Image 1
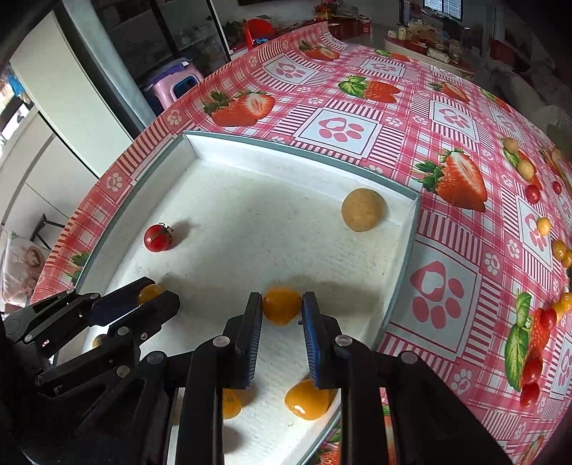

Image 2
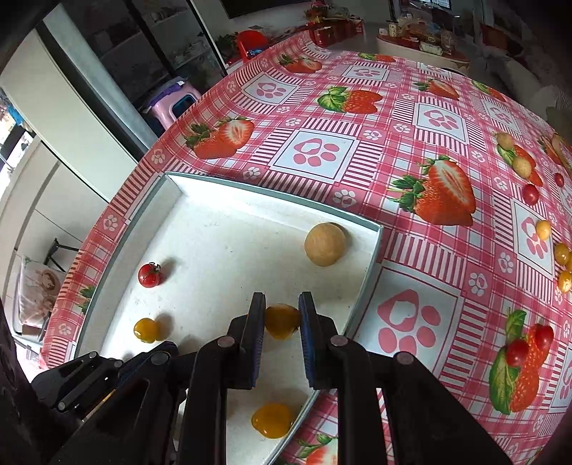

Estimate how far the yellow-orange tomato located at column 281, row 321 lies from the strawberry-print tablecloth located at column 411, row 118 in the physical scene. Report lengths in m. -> In the real scene, the strawberry-print tablecloth located at column 411, row 118 and the yellow-orange tomato located at column 281, row 321 are separated by 0.264m, point to point.
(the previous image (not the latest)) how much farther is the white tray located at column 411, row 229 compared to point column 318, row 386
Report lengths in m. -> The depth of the white tray located at column 411, row 229 minus the depth of point column 318, row 386 comes out to 0.043m.
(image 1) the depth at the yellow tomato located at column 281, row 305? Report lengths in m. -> In camera coordinates, the yellow tomato located at column 281, row 305 has a depth of 0.114m.
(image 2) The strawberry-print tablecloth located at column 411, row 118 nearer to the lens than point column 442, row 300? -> nope
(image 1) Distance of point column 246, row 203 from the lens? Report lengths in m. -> Seen from the camera, point column 246, row 203 lies at a depth of 0.168m.
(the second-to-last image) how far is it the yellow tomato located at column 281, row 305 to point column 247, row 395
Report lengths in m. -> The actual distance between the yellow tomato located at column 281, row 305 and point column 247, row 395 is close to 0.063m.
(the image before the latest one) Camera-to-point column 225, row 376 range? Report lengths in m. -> The range from the camera to point column 225, row 376 is 0.067m.
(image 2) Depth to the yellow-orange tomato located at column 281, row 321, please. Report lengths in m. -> The camera sees the yellow-orange tomato located at column 281, row 321 at a depth of 0.116m.
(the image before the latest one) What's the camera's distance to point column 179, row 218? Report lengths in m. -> Along the camera's viewing axis, point column 179, row 218 is 0.174m out.
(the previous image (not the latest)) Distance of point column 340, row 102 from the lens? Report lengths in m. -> Measured from the camera, point column 340, row 102 is 0.220m away.
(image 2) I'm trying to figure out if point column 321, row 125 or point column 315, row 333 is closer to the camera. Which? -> From the camera's viewpoint, the closer of point column 321, row 125 and point column 315, row 333 is point column 315, row 333.
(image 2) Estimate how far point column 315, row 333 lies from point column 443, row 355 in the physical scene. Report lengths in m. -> The vector from point column 443, row 355 to point column 315, row 333 has a length of 0.101m.
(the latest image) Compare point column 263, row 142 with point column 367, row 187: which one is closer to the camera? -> Point column 263, row 142 and point column 367, row 187 differ in depth, and the closer of them is point column 367, row 187.
